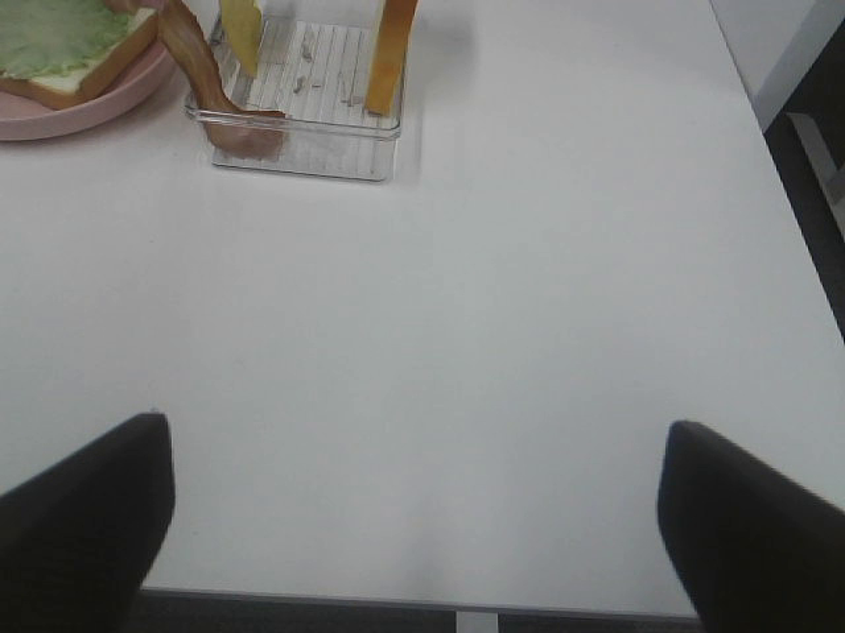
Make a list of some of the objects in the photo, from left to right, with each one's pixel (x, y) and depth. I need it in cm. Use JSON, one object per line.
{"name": "pink plate", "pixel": [20, 118], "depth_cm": 40.9}
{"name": "green lettuce leaf", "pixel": [37, 37], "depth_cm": 45.3}
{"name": "bread slice", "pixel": [79, 86], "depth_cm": 43.8}
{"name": "brown bacon strip", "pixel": [180, 30], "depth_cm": 39.2}
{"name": "yellow food piece", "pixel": [395, 25], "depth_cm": 42.3}

